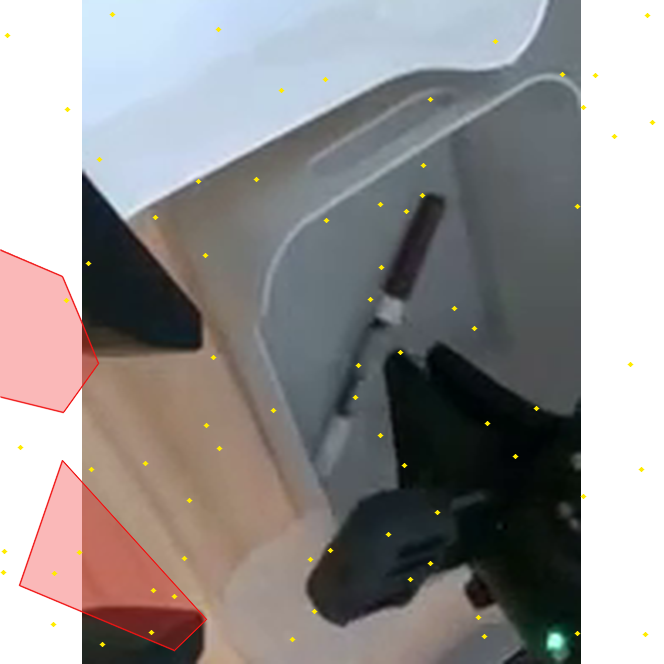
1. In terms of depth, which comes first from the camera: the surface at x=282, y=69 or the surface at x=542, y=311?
The surface at x=282, y=69.
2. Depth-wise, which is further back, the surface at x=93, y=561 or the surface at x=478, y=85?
The surface at x=93, y=561.
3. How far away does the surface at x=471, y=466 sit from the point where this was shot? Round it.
About 40 cm.
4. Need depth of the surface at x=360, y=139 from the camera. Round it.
About 36 cm.
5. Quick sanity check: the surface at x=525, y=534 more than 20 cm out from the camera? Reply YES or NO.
YES.
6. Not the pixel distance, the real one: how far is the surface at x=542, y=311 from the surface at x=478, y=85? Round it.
About 15 cm.
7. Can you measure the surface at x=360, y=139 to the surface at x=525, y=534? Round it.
About 14 cm.
